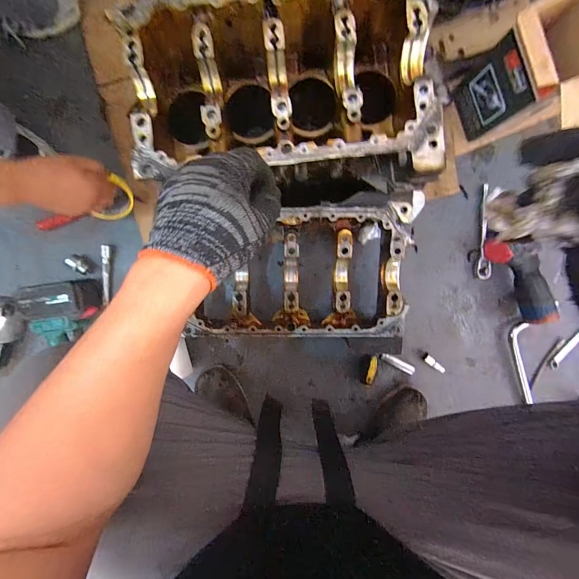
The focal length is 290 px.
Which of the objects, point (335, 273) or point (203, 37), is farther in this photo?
point (335, 273)

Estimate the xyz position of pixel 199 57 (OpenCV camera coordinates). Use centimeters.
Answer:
(-11.8, -30.6, 38.9)

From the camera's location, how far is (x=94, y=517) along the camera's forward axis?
22.3 centimetres

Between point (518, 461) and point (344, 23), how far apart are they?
569 millimetres

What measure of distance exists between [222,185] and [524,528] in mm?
448

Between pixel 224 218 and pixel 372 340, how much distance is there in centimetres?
51.2

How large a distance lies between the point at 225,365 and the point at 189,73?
0.530 meters

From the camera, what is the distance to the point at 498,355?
2.121 ft

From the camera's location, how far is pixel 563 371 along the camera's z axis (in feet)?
2.055

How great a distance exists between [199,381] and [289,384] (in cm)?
19.4

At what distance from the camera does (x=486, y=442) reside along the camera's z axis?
0.360 m

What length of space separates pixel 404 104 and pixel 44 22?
69.8cm

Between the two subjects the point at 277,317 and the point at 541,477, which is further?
the point at 277,317

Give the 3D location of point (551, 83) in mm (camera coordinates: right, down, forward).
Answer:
(368, -290, 411)

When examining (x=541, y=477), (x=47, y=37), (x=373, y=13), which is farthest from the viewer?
(x=47, y=37)

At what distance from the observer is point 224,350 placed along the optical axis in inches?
24.95

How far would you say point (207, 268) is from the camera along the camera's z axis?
21.0cm

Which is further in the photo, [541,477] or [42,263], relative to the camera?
[42,263]

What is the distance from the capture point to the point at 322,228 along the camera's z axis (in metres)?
0.618

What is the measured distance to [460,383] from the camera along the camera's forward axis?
655 mm

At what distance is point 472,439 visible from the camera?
377 millimetres

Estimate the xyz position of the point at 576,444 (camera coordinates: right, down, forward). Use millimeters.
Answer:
(268, 145, 273)

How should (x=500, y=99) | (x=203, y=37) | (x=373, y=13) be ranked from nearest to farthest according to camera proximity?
(x=203, y=37) < (x=373, y=13) < (x=500, y=99)
